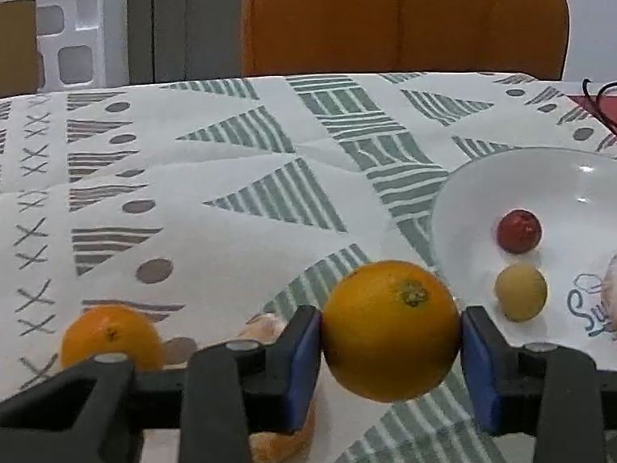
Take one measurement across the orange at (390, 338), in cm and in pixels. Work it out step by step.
Physical size ~ 3.5 cm
Endpoints: (390, 260), (390, 402)
Apparent size = 402 - 260 = 142 px
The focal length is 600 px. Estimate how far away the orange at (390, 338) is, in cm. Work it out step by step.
Distance = focal length * physical size / apparent size = 600 * 3.5 / 142 = 14.8 cm
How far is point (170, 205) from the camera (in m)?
0.306
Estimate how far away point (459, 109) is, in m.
0.478
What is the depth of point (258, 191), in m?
0.340
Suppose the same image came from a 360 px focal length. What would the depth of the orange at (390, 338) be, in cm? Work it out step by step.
Distance = focal length * physical size / apparent size = 360 * 3.5 / 142 = 8.9 cm
